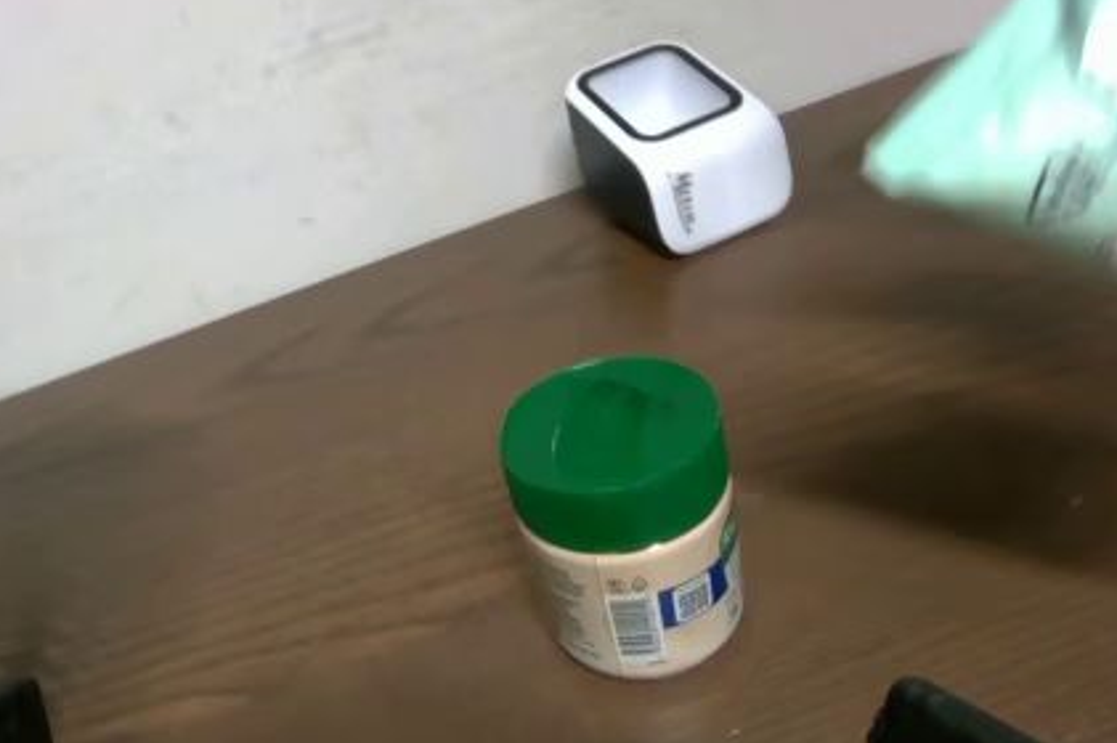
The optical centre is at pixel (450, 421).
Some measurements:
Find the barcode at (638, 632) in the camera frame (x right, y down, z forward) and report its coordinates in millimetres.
57, 65, 262
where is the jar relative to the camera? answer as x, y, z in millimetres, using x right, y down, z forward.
46, 8, 245
